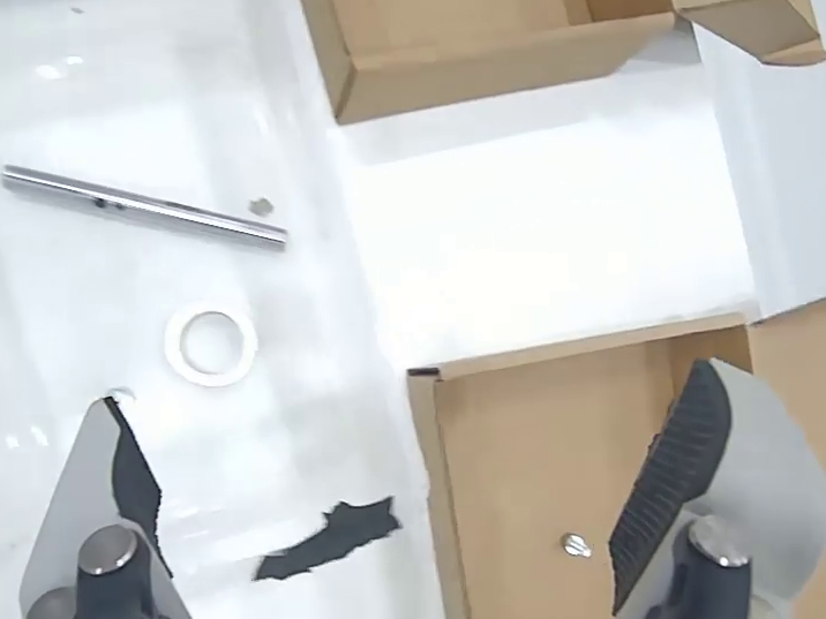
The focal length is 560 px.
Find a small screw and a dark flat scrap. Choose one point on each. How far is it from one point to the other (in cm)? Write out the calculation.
Small screw: at (576, 545), depth ≈ 39.2 cm
Dark flat scrap: at (329, 541), depth ≈ 25.2 cm
Offset in the image plane ≈ 15.8 cm
Depth offset = 39.2 - 25.2 = 14.0 cm
Distance = √(offset in the image plane² + depth offset²) = √(15.8² + 14.0²) = 21.1 cm
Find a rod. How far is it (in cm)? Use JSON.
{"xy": [143, 205], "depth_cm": 31.1}
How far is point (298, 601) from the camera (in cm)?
34.3
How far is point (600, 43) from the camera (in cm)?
33.9
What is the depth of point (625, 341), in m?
0.332
